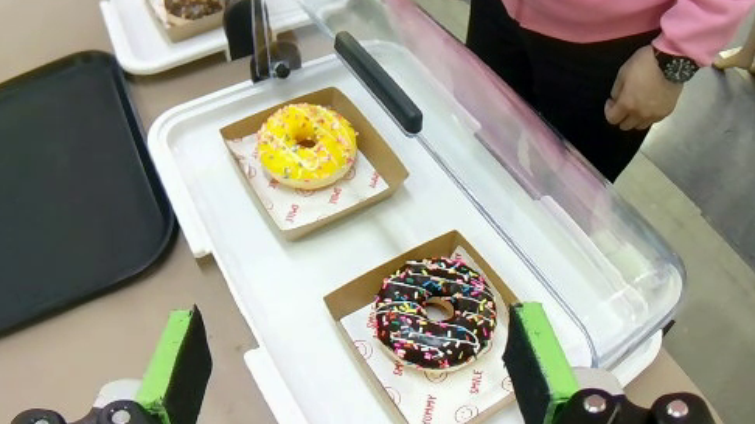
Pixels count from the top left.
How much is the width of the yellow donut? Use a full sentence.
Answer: The physical width of the yellow donut comes out to 9.2 centimeters.
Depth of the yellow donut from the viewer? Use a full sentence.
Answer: Relative to the camera, the yellow donut sits at a depth of 53.4 centimeters.
